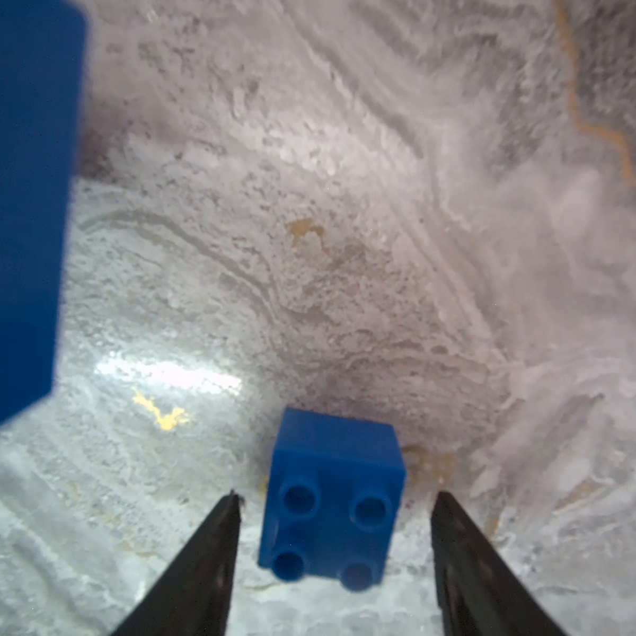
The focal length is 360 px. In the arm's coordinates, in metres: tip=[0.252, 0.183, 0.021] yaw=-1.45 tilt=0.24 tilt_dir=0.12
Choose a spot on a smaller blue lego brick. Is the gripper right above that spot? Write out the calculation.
Smaller blue lego brick: at (336, 484)
Where the gripper would land: (333, 514)
Gap right in the image: about 0.000 m
Gap up in the image: about 0.016 m
Image right, in the arm's axes = (cos(yaw), sin(yaw)) = (cos(-1.45), sin(-1.45)) = (0.121, -0.993)
Image up, in the arm's axes = (-sin(yaw), cos(yaw)) = (0.993, 0.121)
Move = gap right * image right + gap up * image up = 0.000 * (0.121, -0.993) + 0.016 * (0.993, 0.121) = (0.016, 0.002) m
Target = tip + move = (0.252, 0.183) + (0.016, 0.002) = (0.268, 0.185) m
Length of the move = sqrt(0.016^2 + 0.002^2) = 0.016 m
Lined up (within 0.02 m)? 0.016 < 0.02, so yes
